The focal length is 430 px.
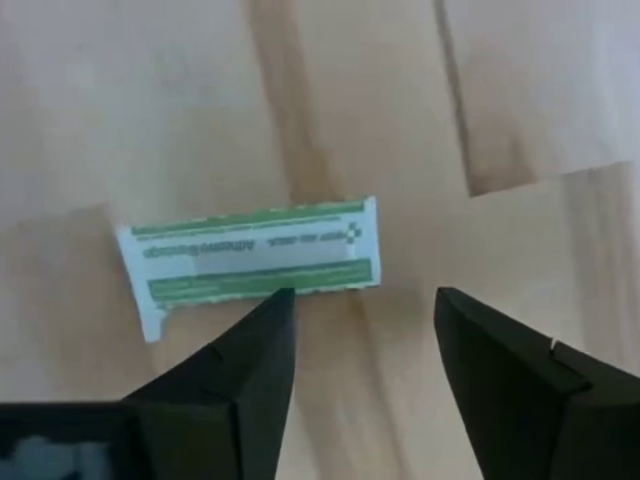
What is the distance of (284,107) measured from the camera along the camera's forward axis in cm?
10.4

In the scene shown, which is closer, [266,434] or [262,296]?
[266,434]

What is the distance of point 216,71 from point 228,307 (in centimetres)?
5.7

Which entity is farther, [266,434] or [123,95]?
[123,95]

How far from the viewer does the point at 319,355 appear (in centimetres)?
11.4

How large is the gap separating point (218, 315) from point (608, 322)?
0.11m

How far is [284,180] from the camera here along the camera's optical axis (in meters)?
0.11

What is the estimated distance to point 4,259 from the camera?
106 mm

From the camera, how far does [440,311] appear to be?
0.10m

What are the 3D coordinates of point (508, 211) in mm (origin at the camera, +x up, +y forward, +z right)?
(7, 111, 49)

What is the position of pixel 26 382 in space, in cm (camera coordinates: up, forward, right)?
(-3.6, 11.0, -7.4)

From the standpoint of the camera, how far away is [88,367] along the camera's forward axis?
11.1cm

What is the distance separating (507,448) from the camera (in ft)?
0.24

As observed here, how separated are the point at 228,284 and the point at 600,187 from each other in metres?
0.10

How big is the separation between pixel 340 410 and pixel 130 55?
10.2 centimetres

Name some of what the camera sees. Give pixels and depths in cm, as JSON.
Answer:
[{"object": "green-striped strip", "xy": [250, 260], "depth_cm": 10.7}, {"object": "table", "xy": [551, 108], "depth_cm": 10.7}]

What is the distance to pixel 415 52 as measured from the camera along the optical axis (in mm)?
104
